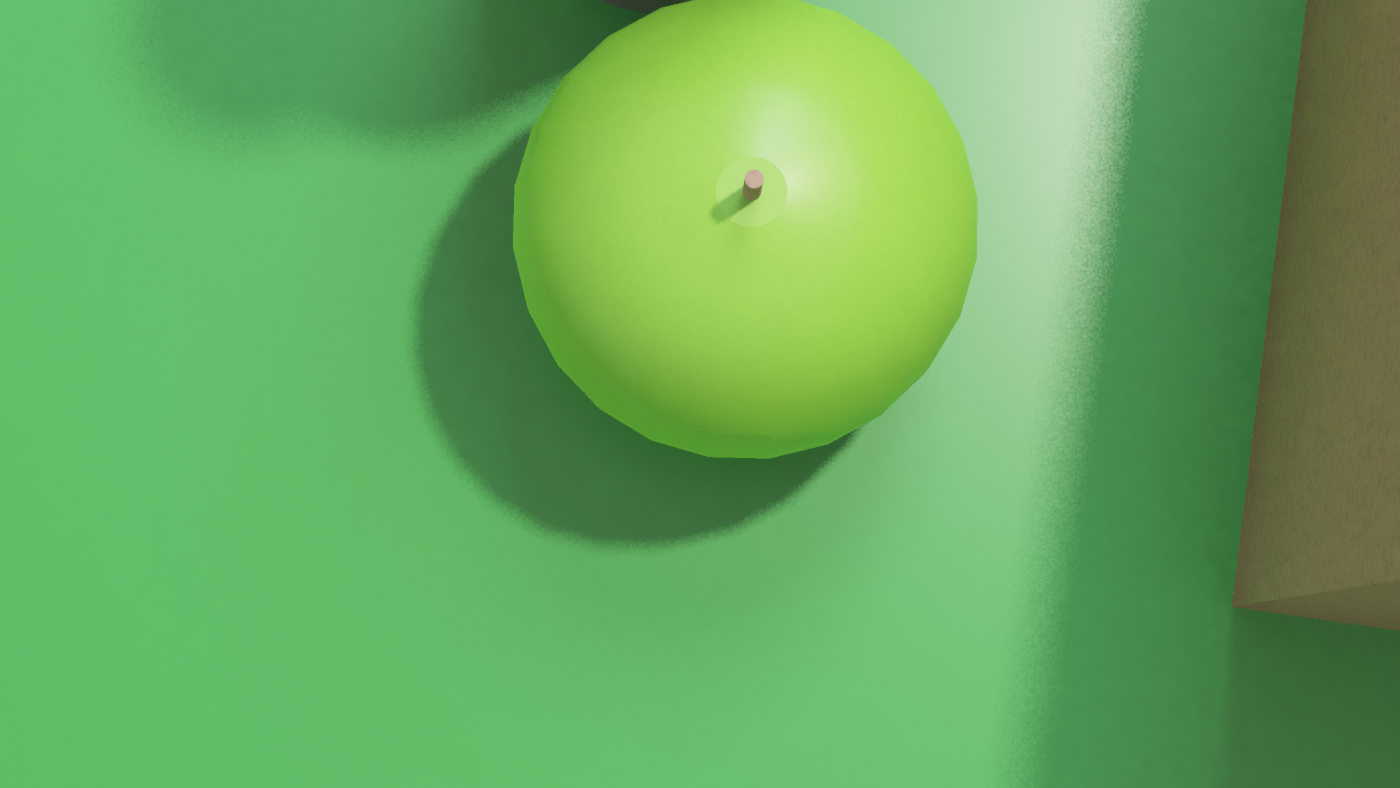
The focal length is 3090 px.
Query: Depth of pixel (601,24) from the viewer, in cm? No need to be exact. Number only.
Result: 47
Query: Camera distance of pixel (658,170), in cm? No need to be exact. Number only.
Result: 41
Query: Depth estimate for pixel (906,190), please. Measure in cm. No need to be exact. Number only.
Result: 42
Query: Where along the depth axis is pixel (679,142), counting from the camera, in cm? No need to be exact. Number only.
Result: 41
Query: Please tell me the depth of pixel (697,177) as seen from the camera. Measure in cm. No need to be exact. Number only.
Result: 41
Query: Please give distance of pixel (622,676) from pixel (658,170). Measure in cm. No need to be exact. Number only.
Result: 9
